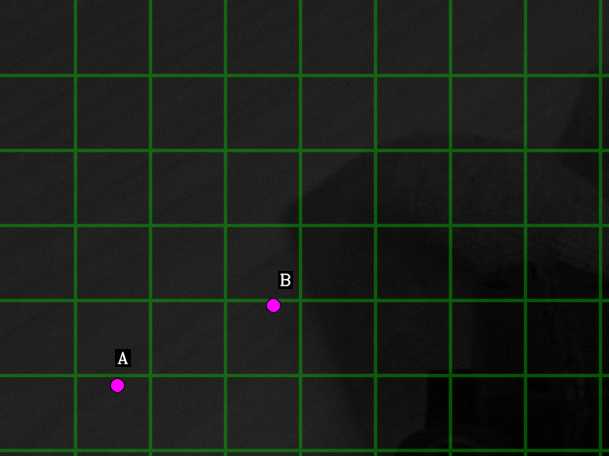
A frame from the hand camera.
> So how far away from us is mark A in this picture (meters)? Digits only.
0.165
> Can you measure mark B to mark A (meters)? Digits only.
0.034
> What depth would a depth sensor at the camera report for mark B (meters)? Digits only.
0.168
